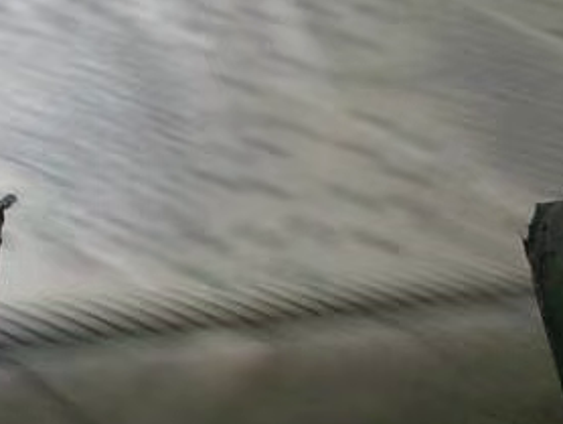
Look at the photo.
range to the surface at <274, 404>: 22.0 centimetres
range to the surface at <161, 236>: 22.9 centimetres
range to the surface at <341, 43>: 30.4 centimetres
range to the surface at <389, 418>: 23.4 centimetres
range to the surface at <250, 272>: 22.7 centimetres
